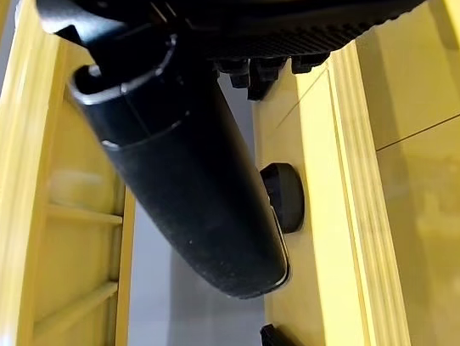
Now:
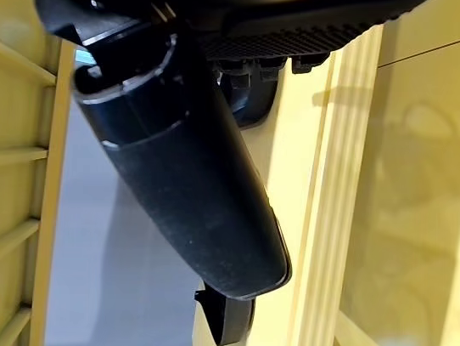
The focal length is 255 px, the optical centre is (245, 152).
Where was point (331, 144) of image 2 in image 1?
[367, 254]
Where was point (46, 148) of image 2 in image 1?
[116, 281]
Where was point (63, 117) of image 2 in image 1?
[128, 249]
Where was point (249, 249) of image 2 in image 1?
on the gripper
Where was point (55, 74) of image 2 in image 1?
[121, 214]
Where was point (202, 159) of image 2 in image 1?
on the gripper
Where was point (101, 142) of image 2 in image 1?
on the gripper
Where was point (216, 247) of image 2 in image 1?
on the gripper
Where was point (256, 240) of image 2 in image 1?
on the gripper
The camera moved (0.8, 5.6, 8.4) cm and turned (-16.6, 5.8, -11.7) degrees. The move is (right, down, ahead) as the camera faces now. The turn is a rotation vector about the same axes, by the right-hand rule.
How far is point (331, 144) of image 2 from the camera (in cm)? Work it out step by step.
Match in image 1: (367, 254)
Lens distortion: small
Without the rotation = (367, 254) rotated by (16.6, -5.8, 11.7) degrees = (316, 191)
Parallax in y = 191 - 144 = 47 px
Pixels from centre = 191 - 152 = 39 px
Depth = (focal length × move down - pixels from centre × move ahead) / parallax = (255 × 5.6 - 39 × 8.4) / 47 = (1428 - 327.6) / 47 = 1100.4 / 47 = 23.4 cm
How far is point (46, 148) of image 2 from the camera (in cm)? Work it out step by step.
Match in image 1: (116, 281)
Lens distortion: small
Without the rotation = (116, 281) rotated by (16.6, -5.8, 11.7) degrees = (78, 174)
Parallax in x = 78 - 46 = 32 px
Pixels from centre = 78 - 245 = -167 px
Depth = (focal length × move right - pixels from centre × move ahead) / parallax = (255 × 0.8 - (-167) × 8.4) / 32 = (204 - (-1402.8)) / 32 = 1606.8 / 32 = 50.2 cm
